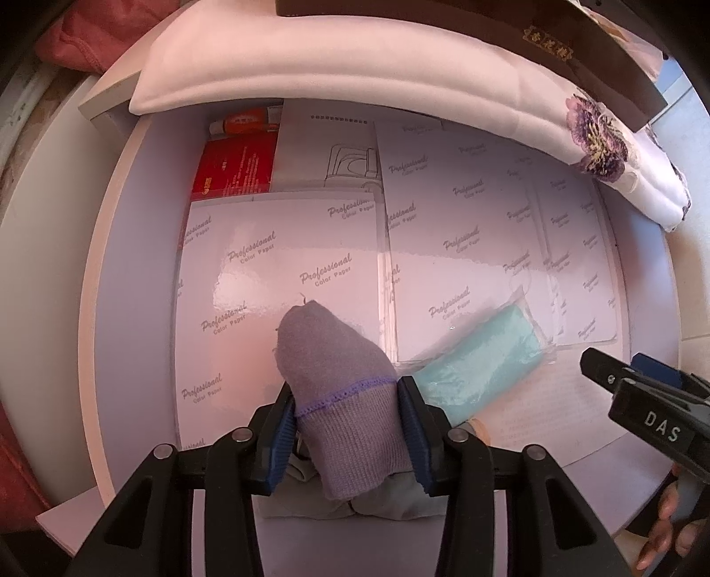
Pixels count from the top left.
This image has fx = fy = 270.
Input: Going by depth from the camera, is the point at (235, 456) the nearer one relative to the point at (349, 213)? Write 1 for yes and 0 for no.
Output: 1
Input: Going by depth from the camera, is the point at (408, 193) the nearer one relative to the point at (205, 462)? Write 1 for yes and 0 for no.
Output: 0
Input: Going by depth from the camera, is the point at (437, 110) the nearer one relative to the point at (547, 436)? Write 1 for yes and 0 for no.
Output: 1
